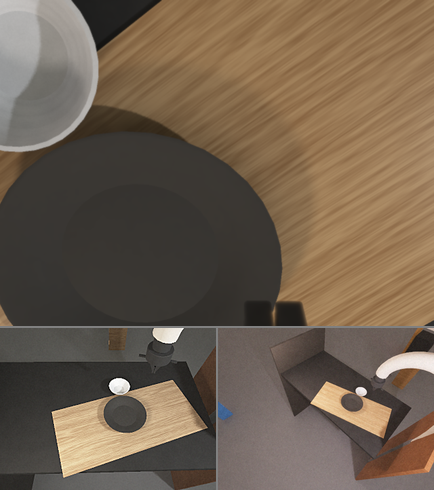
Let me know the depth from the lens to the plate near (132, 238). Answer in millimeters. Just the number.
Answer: 323
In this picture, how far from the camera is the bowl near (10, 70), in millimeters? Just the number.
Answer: 285
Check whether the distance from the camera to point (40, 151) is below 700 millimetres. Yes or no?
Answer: yes
